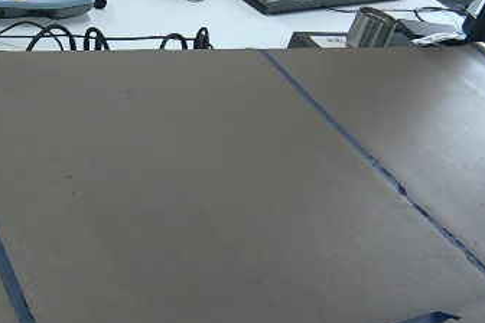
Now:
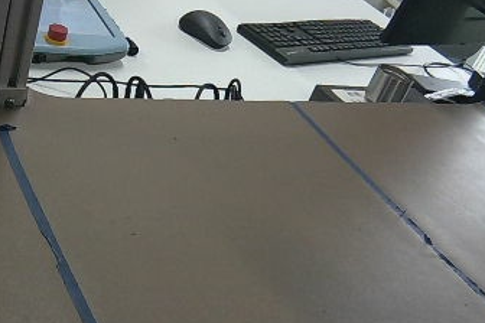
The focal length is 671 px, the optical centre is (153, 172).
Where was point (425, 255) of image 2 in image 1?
[398, 206]
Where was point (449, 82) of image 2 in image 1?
[441, 26]
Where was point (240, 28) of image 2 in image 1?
out of view
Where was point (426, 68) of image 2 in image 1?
[417, 13]
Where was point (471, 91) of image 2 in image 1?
[463, 34]
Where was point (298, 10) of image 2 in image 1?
out of view
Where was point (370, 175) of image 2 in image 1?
[342, 123]
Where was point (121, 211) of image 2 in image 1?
[61, 169]
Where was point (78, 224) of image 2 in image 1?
[11, 184]
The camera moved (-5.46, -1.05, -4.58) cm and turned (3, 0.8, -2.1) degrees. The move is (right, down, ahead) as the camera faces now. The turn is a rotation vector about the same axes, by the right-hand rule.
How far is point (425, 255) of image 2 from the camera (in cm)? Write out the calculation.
Match in image 1: (398, 206)
Lens distortion: small
With the camera's turn undone = (398, 206) rotated by (-3, -0.8, 2.1) degrees = (386, 250)
Parallax in x = 386 - 425 = -39 px
Pixels from centre = 386 - 153 = 233 px
Depth = (focal length * move right - pixels from centre * move ahead) / parallax = (671 * (-5.46) - 233 * (-4.58)) / (-39) = (-3663.66 - (-1067.14)) / (-39) = -2596.52 / (-39) = 66.6 cm
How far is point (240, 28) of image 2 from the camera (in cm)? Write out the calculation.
Match in image 1: out of view, so can't triangulate
Depth: about 130.0 cm
